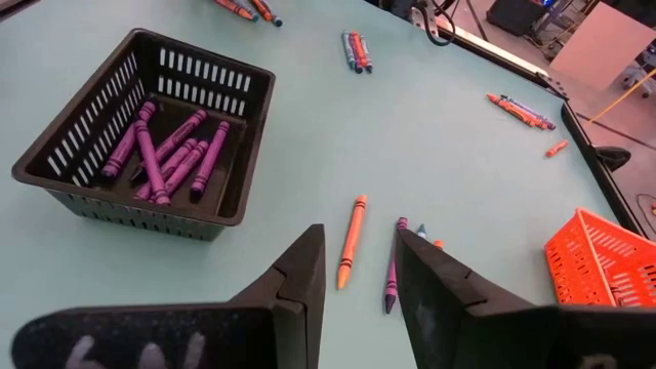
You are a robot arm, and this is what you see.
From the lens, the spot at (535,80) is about 0.7 m away.
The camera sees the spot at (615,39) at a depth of 3.4 m.
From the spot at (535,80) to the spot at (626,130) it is 3.7 m.
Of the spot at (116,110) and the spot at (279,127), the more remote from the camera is the spot at (279,127).
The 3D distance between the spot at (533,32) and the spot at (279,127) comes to 4.6 m.
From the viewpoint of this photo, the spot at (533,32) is 3.8 m away.
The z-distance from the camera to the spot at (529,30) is 3.8 m.
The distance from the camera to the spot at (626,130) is 3.4 m.
